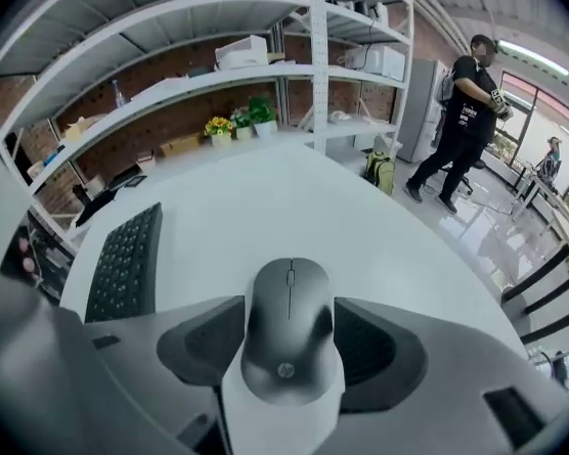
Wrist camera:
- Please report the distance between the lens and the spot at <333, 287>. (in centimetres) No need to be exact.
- Approximately 14 centimetres.
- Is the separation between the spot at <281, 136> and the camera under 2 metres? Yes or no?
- Yes.
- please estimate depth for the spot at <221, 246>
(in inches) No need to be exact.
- 7 inches or so.
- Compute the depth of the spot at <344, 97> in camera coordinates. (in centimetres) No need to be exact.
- It's roughly 143 centimetres from the lens.
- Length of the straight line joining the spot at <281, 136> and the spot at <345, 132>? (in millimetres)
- It comes to 506 millimetres.
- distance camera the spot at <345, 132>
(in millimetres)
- 1041 millimetres.
